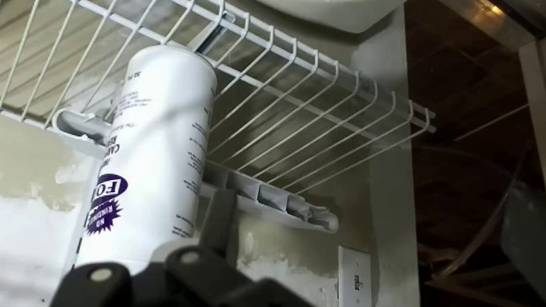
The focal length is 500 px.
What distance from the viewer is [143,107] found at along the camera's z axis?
0.404 m

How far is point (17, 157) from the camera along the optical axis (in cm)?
58.3

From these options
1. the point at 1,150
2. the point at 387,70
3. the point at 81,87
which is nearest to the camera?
the point at 1,150

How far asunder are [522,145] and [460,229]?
1.663 ft

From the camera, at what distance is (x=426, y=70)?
2.109 meters

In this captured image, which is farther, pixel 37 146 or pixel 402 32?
pixel 402 32

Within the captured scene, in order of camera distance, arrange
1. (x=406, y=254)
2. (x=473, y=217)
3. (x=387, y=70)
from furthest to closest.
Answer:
1. (x=473, y=217)
2. (x=387, y=70)
3. (x=406, y=254)

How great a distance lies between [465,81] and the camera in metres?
2.130

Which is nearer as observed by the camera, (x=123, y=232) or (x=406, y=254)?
(x=123, y=232)

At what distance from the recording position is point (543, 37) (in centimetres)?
183.8

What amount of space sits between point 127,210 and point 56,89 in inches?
13.42

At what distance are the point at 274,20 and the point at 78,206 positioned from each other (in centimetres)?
35.6

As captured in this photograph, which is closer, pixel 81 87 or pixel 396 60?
pixel 81 87

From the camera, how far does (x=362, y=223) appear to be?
2.828 feet

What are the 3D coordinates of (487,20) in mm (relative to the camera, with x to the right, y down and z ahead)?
(818, -510, 1885)

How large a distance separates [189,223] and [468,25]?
183.3cm

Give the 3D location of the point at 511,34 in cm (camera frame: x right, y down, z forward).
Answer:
(92.9, -46.2, 192.3)

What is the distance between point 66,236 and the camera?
0.584 m

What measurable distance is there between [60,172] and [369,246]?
0.506m

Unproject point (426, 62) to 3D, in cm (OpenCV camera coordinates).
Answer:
(64.6, -38.1, 207.8)

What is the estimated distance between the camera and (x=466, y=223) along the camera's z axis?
2.471 meters

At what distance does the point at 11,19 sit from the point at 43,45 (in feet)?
0.171

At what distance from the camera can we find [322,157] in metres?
0.852
